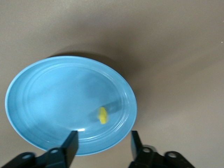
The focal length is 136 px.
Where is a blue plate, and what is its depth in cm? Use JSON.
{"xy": [42, 94], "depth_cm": 21.3}
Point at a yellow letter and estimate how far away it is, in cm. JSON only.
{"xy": [103, 115], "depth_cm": 23.6}
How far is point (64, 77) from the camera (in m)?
0.204
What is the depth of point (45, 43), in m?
0.183
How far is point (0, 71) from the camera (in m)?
0.194
